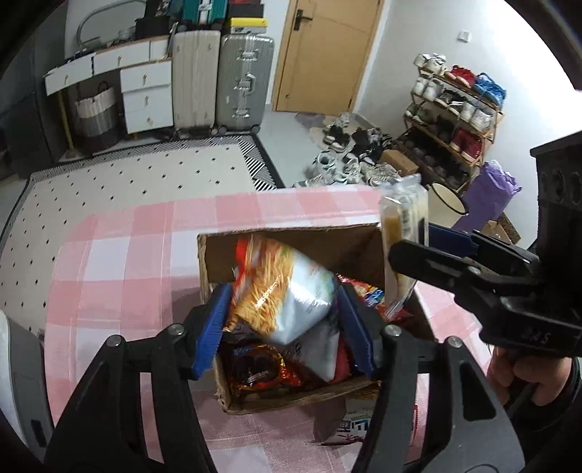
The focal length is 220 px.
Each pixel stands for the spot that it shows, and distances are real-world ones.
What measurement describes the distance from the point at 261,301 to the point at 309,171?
1.475m

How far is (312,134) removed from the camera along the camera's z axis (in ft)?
6.610

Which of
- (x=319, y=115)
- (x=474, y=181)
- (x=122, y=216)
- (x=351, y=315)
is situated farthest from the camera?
(x=319, y=115)

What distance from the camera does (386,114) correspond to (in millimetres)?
2260

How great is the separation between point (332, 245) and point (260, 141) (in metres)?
1.633

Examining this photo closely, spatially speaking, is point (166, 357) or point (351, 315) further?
point (351, 315)

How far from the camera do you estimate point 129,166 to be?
4.330 ft

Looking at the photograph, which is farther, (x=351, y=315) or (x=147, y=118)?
(x=147, y=118)

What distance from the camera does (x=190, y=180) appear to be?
4.204 ft

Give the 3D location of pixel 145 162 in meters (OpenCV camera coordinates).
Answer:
(-1.033, -0.487, 1.373)

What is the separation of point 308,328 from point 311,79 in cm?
281.1

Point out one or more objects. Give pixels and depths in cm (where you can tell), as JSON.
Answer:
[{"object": "chip bag", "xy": [287, 291], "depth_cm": 12.2}, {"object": "small sachet", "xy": [358, 426]}, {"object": "open carton", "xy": [291, 237], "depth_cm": 27.0}, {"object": "pink checked tablecloth", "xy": [120, 262], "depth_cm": 31.8}]

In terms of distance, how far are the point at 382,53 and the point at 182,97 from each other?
2445 mm

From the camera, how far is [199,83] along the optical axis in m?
1.362

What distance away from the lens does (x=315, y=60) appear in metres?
2.051

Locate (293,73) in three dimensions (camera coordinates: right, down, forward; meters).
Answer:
(0.095, -1.771, 2.126)

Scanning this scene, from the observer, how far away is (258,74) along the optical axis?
143.6cm

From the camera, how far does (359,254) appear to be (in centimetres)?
32.5
